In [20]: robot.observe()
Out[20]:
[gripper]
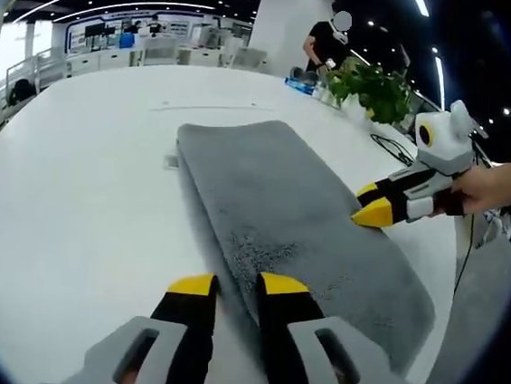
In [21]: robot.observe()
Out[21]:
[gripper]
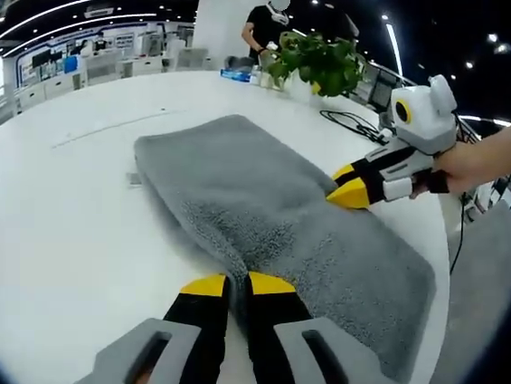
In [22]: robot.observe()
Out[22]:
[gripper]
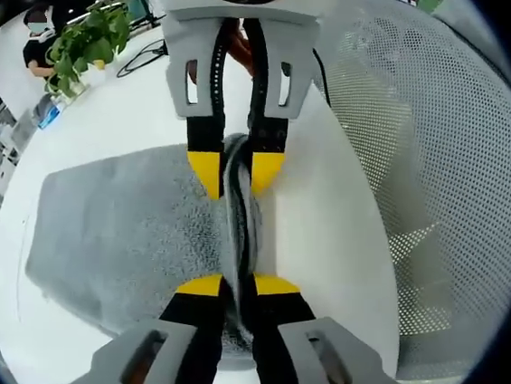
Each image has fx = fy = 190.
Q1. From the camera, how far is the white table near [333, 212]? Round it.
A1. 14 centimeters

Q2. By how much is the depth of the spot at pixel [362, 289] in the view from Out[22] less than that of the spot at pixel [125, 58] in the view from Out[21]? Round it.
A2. 161 centimeters

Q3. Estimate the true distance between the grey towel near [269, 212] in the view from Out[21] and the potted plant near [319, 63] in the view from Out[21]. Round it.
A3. 60 centimeters

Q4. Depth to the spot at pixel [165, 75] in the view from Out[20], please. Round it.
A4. 51 centimeters

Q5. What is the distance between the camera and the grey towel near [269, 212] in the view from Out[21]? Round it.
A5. 15 centimeters

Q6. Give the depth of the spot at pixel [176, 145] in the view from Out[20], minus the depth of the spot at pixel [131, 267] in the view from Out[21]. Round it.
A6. 12 centimeters

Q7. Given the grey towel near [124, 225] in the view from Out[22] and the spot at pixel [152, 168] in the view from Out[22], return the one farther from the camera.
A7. the spot at pixel [152, 168] in the view from Out[22]

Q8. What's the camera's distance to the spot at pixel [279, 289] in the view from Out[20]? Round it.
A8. 9 centimeters

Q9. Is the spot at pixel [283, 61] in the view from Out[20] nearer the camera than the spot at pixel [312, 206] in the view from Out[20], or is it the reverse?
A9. the spot at pixel [312, 206] in the view from Out[20]

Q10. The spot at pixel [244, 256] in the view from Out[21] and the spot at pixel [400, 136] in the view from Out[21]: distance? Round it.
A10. 24 centimeters

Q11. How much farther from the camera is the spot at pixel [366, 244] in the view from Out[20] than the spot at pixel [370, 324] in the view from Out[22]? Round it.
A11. 6 centimeters

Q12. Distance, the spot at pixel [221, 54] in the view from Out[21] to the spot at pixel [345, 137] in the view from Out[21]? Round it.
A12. 283 centimeters

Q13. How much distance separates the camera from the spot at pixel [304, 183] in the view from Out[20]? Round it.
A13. 20 centimeters

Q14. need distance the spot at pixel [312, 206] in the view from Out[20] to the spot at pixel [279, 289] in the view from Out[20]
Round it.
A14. 11 centimeters

